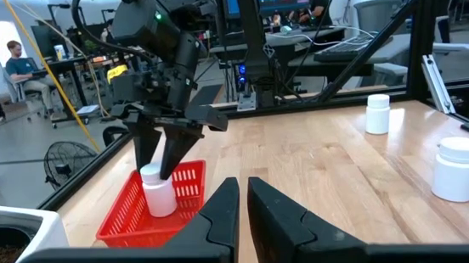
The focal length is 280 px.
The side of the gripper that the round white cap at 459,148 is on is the right.
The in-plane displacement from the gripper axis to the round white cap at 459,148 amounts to 26 centimeters right and 6 centimeters down.
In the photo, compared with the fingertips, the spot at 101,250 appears lower.
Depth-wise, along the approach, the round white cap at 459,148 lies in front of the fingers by 19 centimeters.
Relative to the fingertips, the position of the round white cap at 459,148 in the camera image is higher.
